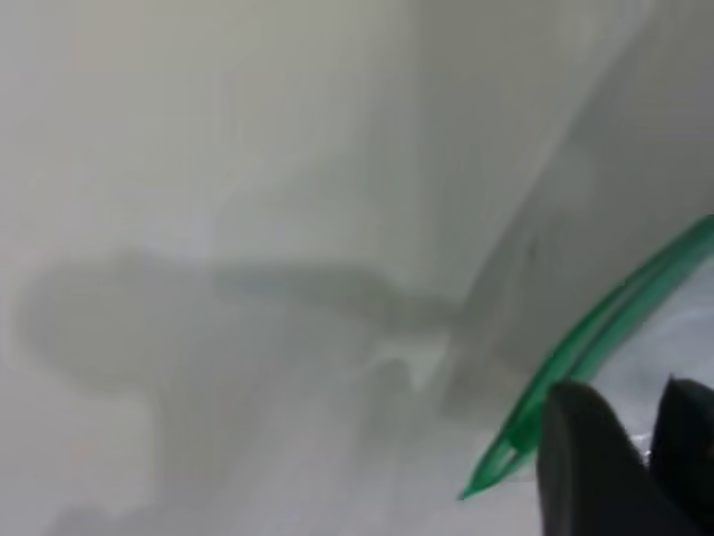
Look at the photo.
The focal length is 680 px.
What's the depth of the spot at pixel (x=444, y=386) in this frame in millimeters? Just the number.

198

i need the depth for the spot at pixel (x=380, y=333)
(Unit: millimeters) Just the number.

195

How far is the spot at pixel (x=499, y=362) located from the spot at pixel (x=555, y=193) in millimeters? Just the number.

54

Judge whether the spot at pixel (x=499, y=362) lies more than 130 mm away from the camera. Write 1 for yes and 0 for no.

1

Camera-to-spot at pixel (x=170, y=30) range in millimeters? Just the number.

187

